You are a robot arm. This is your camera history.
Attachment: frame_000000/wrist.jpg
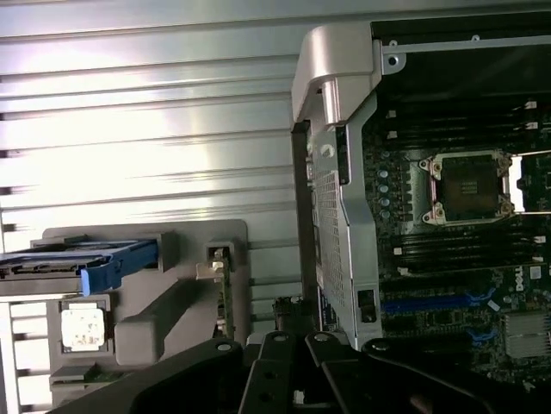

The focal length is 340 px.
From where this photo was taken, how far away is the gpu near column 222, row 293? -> 28.9 cm.
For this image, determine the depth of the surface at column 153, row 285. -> 36.2 cm.
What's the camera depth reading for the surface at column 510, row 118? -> 34.4 cm.
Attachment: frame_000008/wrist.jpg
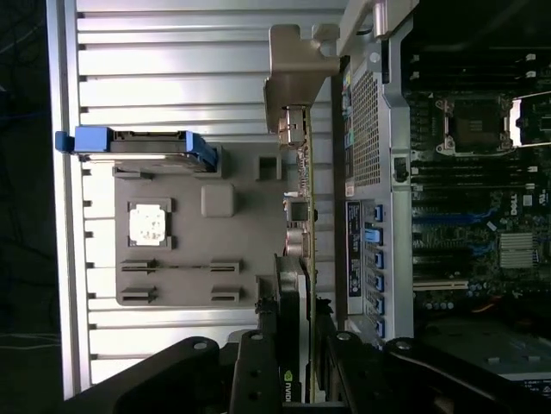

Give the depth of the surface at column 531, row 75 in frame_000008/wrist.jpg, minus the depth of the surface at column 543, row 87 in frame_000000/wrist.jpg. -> 7.8 cm.
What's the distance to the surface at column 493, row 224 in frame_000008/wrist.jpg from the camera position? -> 42.3 cm.
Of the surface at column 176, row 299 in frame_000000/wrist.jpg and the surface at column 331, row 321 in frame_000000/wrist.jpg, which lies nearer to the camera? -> The surface at column 176, row 299 in frame_000000/wrist.jpg.
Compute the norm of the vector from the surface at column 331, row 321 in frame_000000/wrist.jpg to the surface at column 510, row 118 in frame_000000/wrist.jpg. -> 27.9 cm.
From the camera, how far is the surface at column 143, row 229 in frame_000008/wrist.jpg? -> 41.3 cm.
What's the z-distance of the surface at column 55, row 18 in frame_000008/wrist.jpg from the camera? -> 42.9 cm.
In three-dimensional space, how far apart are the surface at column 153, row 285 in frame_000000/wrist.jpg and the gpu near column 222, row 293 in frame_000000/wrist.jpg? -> 11.3 cm.
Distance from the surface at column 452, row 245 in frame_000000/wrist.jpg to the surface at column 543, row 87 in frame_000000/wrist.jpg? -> 17.4 cm.
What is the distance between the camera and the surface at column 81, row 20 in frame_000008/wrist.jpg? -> 42.9 cm.
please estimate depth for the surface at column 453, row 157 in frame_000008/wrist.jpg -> 41.8 cm.
